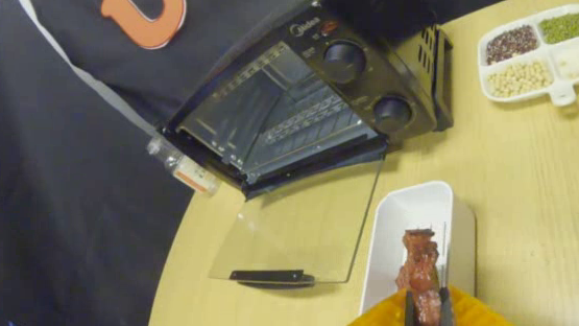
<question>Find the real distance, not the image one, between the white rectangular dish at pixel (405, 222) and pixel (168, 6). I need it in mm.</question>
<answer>847</answer>
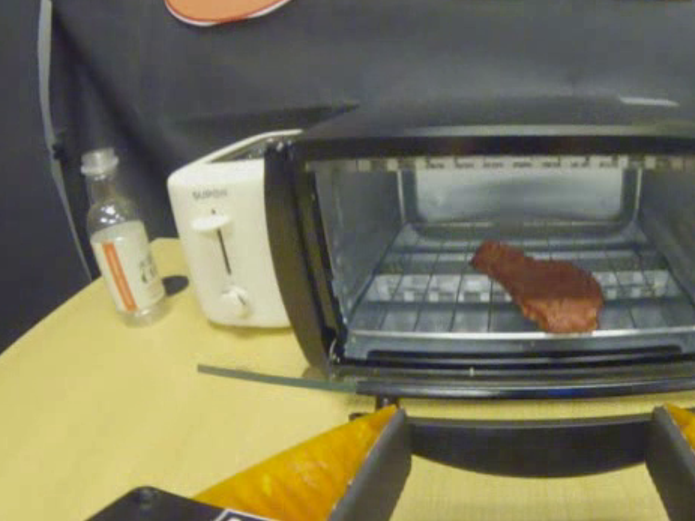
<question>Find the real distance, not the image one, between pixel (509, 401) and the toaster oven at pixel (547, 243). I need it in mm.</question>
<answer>207</answer>
